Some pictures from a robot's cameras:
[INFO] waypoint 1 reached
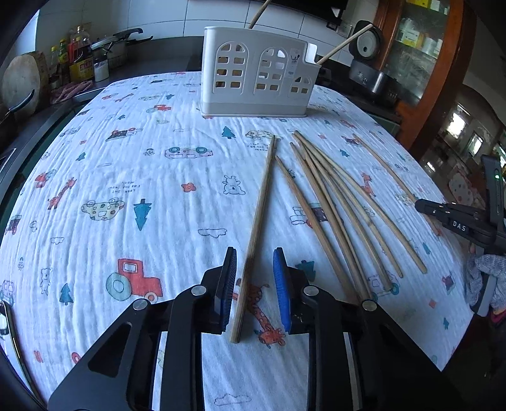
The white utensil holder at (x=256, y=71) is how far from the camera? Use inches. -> It's 9.4in away.
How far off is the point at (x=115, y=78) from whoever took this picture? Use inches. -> 18.7in.
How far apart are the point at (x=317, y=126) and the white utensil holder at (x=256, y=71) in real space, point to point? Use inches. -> About 5.9in, straight-line.
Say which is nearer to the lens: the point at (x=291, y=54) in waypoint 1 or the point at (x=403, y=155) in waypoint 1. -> The nearer one is the point at (x=291, y=54) in waypoint 1.
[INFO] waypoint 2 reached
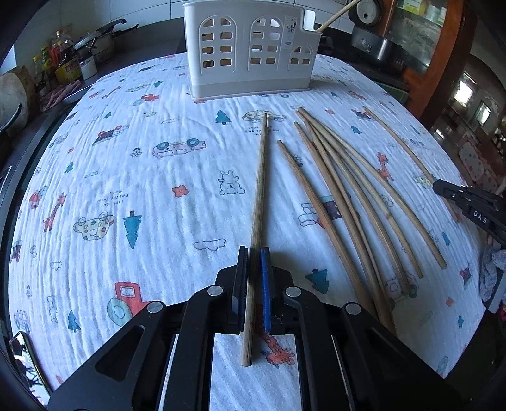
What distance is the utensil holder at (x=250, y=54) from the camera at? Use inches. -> Around 7.8in.
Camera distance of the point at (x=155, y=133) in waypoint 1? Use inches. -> Depth: 9.0in.
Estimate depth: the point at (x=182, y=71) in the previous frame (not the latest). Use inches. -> Approximately 20.8in.
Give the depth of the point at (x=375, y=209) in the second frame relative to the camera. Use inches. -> Its depth is about 6.2in.
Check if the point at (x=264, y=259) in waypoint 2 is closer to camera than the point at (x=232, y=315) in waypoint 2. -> No.
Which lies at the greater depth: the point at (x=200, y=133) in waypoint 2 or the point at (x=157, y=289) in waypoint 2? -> That would be the point at (x=200, y=133) in waypoint 2.
